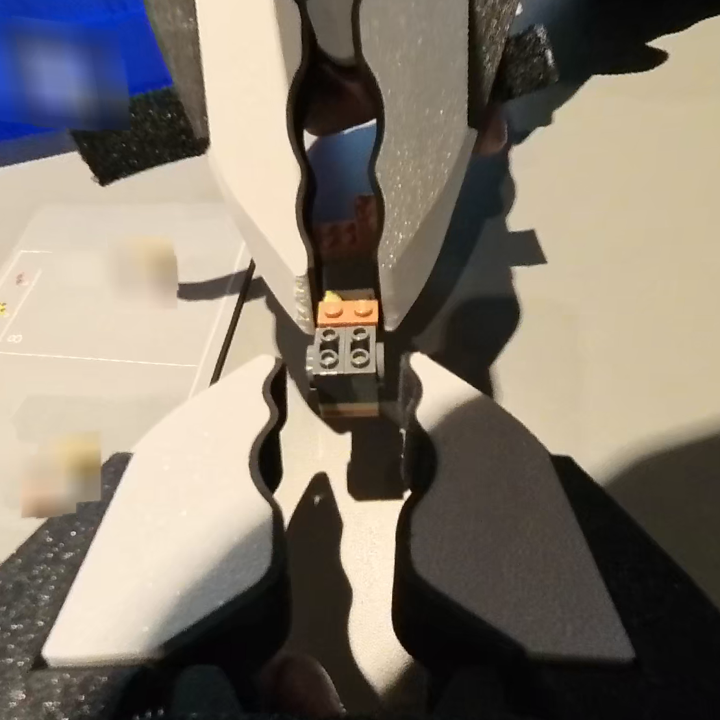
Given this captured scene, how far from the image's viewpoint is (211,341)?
8.35 inches

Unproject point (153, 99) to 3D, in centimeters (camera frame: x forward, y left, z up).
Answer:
(17.2, 6.6, 8.1)

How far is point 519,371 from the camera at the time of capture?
193 millimetres

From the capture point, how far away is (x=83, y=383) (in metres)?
0.207

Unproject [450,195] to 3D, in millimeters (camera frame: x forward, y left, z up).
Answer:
(140, -23, 42)

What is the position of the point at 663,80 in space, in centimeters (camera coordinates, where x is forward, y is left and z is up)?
(27.8, -15.1, 13.7)

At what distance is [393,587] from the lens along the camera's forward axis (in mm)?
146

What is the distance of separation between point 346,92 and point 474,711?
167 mm

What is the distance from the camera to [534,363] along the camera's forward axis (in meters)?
0.194

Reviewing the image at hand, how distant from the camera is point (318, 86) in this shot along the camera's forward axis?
0.168m

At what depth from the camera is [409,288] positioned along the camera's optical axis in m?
0.149

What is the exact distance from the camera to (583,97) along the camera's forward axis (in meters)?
0.279

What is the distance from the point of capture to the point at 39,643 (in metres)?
0.059
